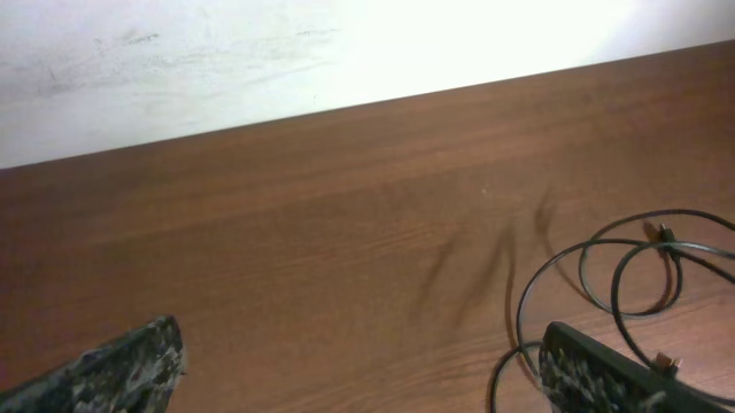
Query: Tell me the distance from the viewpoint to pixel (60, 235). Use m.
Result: Around 0.482 m
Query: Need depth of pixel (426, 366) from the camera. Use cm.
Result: Around 42.9 cm
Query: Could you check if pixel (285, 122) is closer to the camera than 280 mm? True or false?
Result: False
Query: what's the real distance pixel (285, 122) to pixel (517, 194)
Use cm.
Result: Around 36.3 cm
